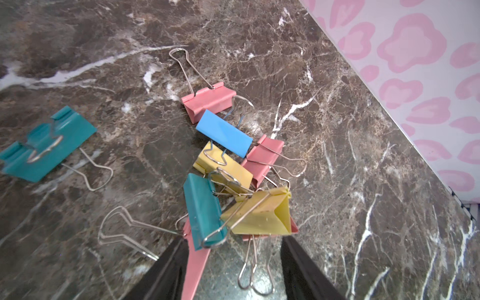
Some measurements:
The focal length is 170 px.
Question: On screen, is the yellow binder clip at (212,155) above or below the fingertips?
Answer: above

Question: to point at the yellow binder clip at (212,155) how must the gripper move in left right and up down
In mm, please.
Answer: 19 to the left; 18 up

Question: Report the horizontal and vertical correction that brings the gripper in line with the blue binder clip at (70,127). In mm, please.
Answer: 118 to the left; 47 up

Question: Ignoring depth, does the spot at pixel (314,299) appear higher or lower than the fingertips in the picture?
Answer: lower

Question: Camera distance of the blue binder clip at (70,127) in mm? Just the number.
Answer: 121

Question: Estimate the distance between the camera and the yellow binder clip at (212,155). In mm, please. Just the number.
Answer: 146

